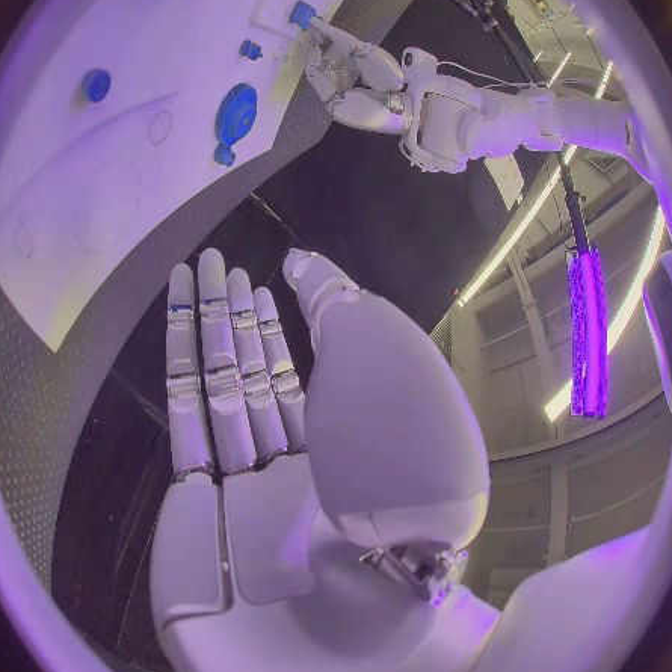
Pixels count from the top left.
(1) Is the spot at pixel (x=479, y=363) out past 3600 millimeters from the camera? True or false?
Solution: false
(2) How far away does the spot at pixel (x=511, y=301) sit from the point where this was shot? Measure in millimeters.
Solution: 2260 millimeters
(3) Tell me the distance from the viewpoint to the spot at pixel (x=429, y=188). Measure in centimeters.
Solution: 84.9 centimeters
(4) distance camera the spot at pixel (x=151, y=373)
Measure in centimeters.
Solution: 52.2 centimeters
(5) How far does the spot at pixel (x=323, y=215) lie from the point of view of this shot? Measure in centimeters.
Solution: 95.6 centimeters
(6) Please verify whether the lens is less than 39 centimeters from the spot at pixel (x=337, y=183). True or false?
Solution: false
